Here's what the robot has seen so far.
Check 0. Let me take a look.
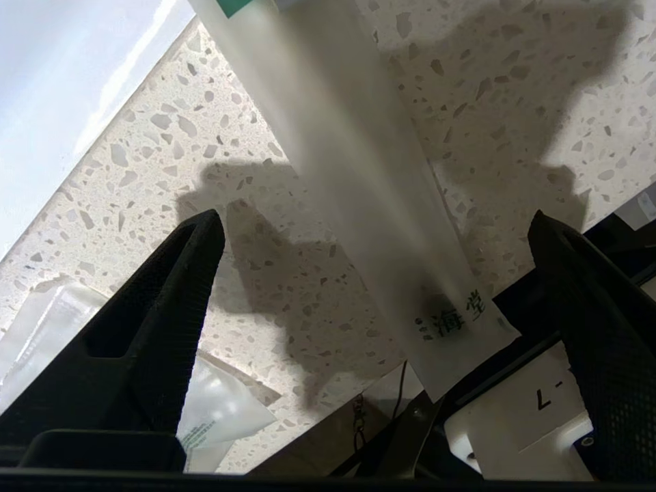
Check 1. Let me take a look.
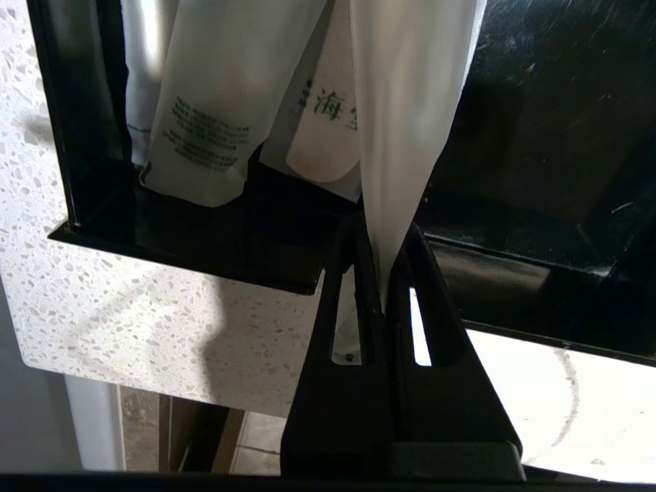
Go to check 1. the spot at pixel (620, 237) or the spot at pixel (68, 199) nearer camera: the spot at pixel (68, 199)
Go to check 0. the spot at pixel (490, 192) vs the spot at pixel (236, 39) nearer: the spot at pixel (236, 39)
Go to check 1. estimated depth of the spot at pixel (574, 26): 12.7 cm
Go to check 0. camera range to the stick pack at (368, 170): 12.2 cm
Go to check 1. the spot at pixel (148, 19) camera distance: 12.7 cm
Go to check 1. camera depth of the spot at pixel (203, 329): 23.4 cm
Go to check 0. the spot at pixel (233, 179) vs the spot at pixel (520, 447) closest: the spot at pixel (233, 179)
